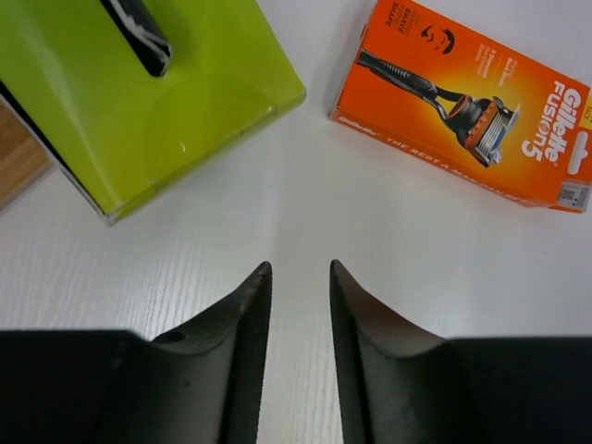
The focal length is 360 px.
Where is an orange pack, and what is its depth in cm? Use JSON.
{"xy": [435, 90], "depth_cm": 25.5}
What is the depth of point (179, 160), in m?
0.076
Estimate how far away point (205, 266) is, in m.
0.244
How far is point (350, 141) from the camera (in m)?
0.266
